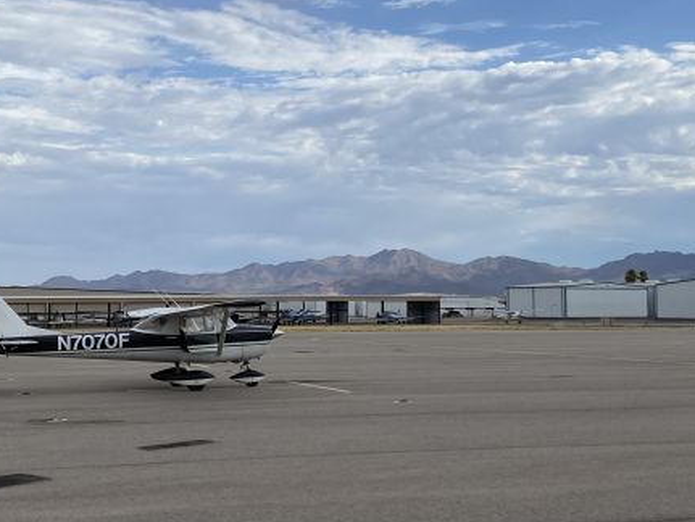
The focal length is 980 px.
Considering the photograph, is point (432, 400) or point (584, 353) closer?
point (432, 400)

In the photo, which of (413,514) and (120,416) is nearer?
(413,514)

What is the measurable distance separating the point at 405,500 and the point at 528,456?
3.72 metres

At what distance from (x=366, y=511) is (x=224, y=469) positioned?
3.15m

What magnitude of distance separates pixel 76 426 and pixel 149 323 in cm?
775

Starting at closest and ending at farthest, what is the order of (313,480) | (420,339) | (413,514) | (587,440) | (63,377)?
(413,514) < (313,480) < (587,440) < (63,377) < (420,339)

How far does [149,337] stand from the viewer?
83.1 ft

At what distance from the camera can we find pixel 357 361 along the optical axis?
38.0m

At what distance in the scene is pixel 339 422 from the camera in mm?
18215

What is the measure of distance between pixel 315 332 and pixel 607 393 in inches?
2189

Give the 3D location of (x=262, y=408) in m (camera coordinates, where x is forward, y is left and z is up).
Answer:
(20.75, 1.82, -3.14)

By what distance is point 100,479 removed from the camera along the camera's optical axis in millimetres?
12119

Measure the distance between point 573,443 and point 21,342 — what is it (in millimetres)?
14576

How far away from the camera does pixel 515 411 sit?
65.7ft

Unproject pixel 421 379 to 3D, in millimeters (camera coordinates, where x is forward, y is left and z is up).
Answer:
(28814, -2155, -3468)

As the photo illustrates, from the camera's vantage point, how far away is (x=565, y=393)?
24.1m

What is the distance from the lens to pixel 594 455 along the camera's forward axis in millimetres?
14264

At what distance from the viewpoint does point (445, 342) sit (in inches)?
2305

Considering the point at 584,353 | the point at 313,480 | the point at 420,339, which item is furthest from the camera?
the point at 420,339

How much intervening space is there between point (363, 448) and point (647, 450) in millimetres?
4181

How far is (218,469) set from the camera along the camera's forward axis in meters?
12.8

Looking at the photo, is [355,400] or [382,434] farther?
[355,400]

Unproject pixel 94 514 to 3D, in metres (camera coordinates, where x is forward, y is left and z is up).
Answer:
(9.96, 2.61, -2.62)
